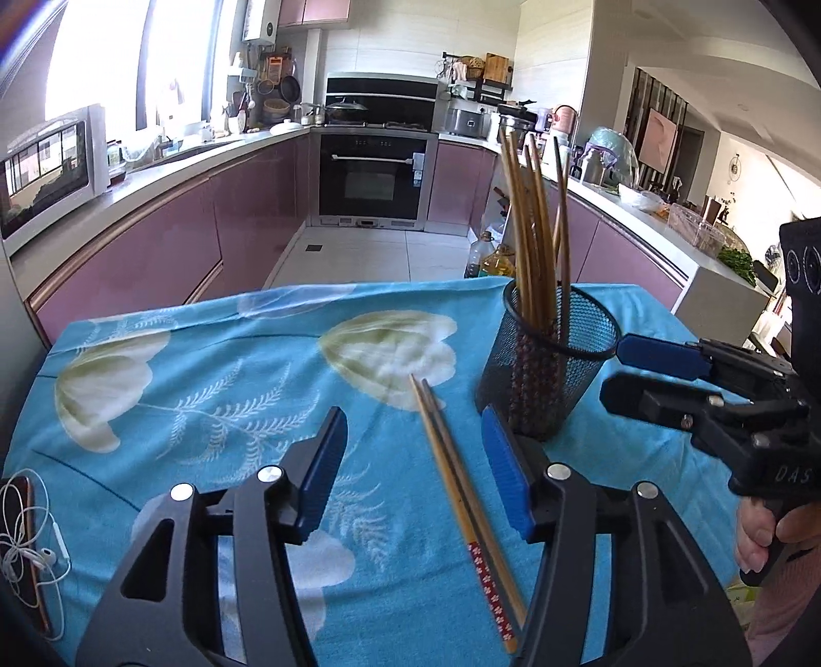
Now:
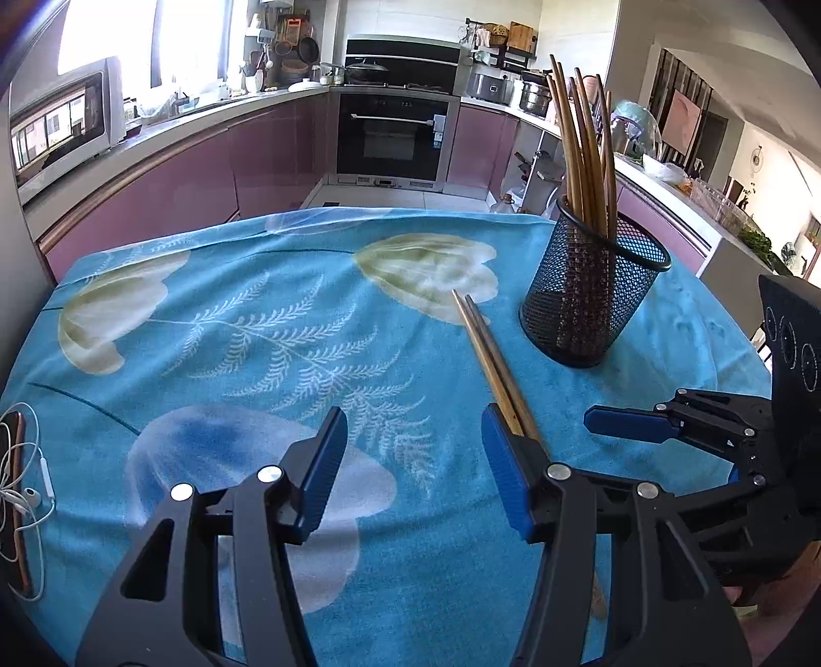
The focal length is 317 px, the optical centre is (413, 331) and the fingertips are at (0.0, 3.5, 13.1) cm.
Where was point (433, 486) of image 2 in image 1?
[386, 561]
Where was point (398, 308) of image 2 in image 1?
[358, 397]
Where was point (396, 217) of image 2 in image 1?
[359, 296]
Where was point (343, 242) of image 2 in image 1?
[310, 326]
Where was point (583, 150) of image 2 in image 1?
[535, 230]
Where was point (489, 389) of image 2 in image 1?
[439, 475]
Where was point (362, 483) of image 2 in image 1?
[326, 559]
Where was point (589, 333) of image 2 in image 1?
[540, 413]
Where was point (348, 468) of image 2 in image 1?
[315, 547]
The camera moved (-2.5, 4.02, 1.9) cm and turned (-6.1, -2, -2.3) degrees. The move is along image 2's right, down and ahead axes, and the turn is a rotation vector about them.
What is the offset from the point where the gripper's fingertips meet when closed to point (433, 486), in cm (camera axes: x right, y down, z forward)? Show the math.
In image 1: (386, 561)
Lens distortion: too large to triangulate
Depth ≈ 14.2 cm
Right of the camera ≈ 1.0 cm
Down from the camera ≈ 7.6 cm
From the fingertips = (right, down, depth) - fingertips = (1.0, 7.6, 14.2) - (0.0, 3.5, 13.1) = (1.0, 4.1, 1.1) cm
If I closed now, would that point be between the fingertips? no
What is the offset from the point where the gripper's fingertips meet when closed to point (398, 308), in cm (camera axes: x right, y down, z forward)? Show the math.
In image 1: (358, 397)
Lens distortion: small
Corrected for the turn = (358, 397) rotated by (6.1, 2, 2.3) degrees = (368, 360)
Shift in y = 360 - 308 = 52 px
Pixels from centre = 360 - 331 = 29 px
Depth = (focal length × move down - pixels from centre × move ahead) / shift = (317 × 4.02 - 29 × 1.9) / 52 = (1274.34 - 55.1) / 52 = 1219.24 / 52 = 23.4 cm
Right of the camera = (x - centre x) × depth / focal length = (398 - 413) × 23.4 / 317 = -1.1 cm
Down from the camera = (y - centre y) × depth / focal length = (308 - 331) × 23.4 / 317 = -1.7 cm
From the fingertips = (right, down, depth) - fingertips = (-1.1, -1.7, 23.4) - (0.0, 3.5, 13.1) = (-1.1, -5.2, 10.3) cm
If I closed now, would that point be between the fingertips? no
